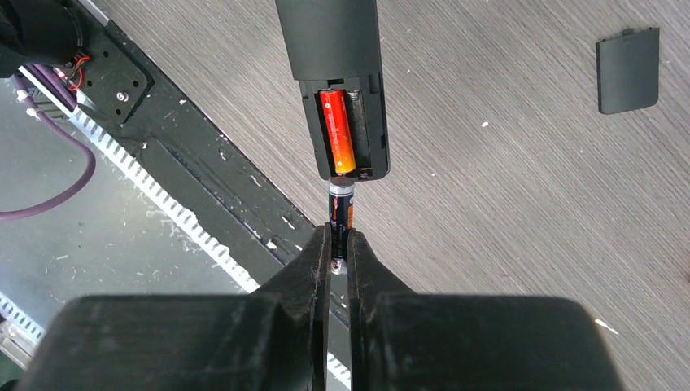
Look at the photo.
Operator: With respect to the battery cover near (628, 52), where is the red-orange battery in depth from the camera: closer or farther? Answer in JSON.
Robot: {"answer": "closer"}
Operator: From the camera's view, does the red-orange battery sit to the right or to the left of the battery cover near (628, 52)? Answer in JSON.
Robot: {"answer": "left"}
